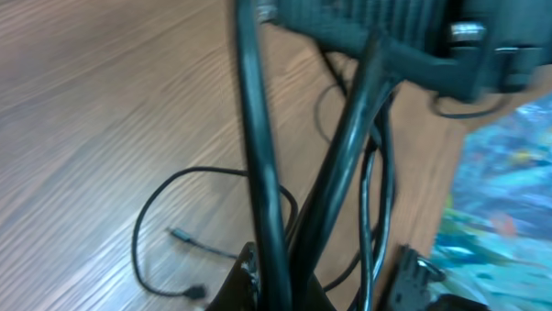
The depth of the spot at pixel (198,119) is 488 mm.
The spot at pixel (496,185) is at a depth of 820 mm.
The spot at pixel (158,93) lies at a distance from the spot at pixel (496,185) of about 895 mm.
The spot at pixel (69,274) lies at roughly 348 mm from the camera.
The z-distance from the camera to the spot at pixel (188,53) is 536 mm.
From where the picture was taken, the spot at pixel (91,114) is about 433 mm away.
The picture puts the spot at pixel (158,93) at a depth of 484 mm.
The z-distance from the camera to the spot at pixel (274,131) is 530 mm.
